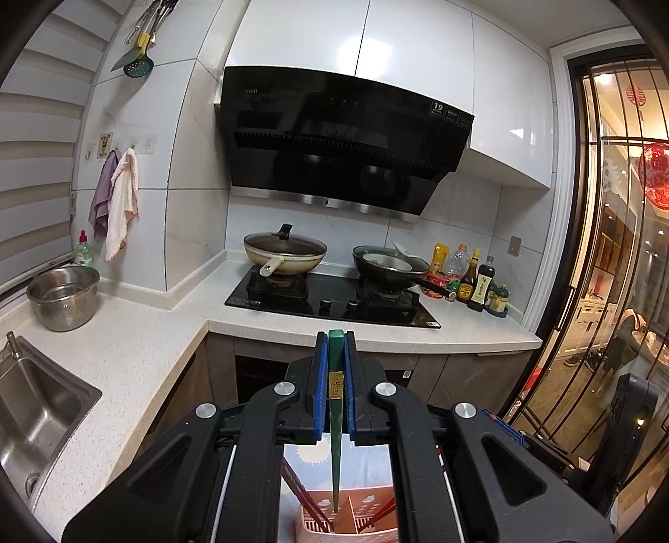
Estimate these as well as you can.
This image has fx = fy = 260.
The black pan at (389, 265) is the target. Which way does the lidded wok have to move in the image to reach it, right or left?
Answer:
right
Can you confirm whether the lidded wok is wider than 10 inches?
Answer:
no
